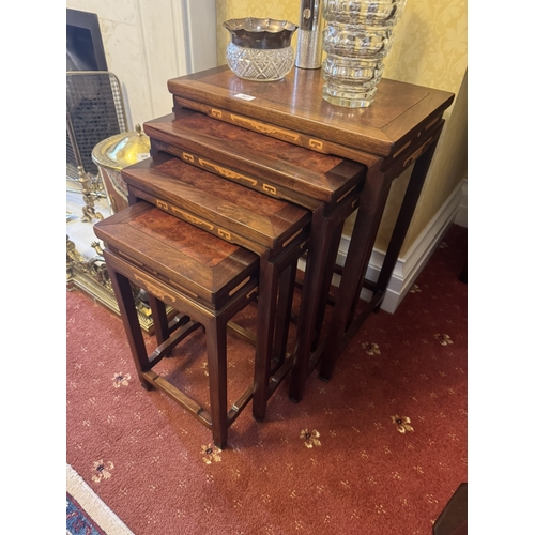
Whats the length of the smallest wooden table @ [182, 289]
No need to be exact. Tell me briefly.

About 48 cm, I think.

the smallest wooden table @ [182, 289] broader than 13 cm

Yes

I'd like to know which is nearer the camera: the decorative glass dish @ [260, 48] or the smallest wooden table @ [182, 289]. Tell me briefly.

Looks like the smallest wooden table.

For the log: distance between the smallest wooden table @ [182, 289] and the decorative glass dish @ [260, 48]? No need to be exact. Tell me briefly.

Roughly 57 cm.

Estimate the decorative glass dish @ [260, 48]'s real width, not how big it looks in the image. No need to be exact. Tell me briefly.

14 cm, roughly.

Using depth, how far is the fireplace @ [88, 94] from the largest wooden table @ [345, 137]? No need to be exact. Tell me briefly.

Somewhere around 107 cm.

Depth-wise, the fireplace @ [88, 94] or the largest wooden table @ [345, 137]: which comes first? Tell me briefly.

The largest wooden table is nearer the lens.

